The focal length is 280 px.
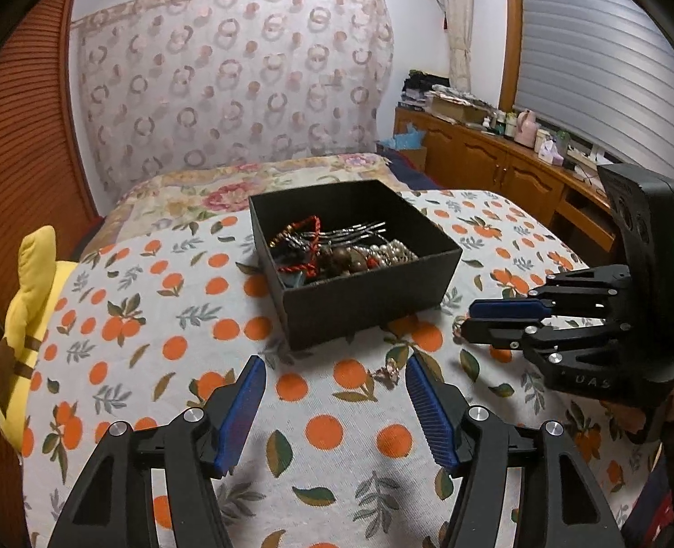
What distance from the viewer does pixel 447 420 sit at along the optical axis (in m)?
0.072

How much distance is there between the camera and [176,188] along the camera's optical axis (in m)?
1.034

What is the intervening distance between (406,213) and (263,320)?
149 millimetres

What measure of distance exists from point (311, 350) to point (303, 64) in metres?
2.068

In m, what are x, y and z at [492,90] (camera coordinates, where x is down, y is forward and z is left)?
(-1.366, 1.459, -1.124)

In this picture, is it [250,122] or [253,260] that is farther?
[250,122]

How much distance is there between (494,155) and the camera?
1277 millimetres

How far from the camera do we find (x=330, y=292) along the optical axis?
15.3 cm

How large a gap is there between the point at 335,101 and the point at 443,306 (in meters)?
2.056

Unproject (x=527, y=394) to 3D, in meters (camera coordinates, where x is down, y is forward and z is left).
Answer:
(0.085, 0.153, -0.140)

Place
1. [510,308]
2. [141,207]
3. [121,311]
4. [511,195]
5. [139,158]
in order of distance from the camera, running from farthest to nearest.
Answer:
[139,158] > [511,195] > [141,207] > [121,311] > [510,308]

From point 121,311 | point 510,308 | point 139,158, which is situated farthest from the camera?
point 139,158

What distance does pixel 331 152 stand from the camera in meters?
2.050

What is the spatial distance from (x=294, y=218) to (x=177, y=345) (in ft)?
0.495

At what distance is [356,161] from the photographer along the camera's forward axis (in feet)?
4.367

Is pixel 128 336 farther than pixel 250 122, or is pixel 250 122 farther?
pixel 250 122

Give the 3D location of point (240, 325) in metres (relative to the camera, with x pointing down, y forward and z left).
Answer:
(0.037, 0.192, 0.071)

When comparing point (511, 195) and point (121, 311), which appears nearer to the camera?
point (121, 311)

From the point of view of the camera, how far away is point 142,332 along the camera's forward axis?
17.7 centimetres

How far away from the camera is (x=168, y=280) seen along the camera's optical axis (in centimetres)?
22.4

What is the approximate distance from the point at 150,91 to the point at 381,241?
2024 mm

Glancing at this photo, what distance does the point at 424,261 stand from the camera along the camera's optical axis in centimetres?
17.1

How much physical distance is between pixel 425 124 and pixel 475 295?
1.944 m
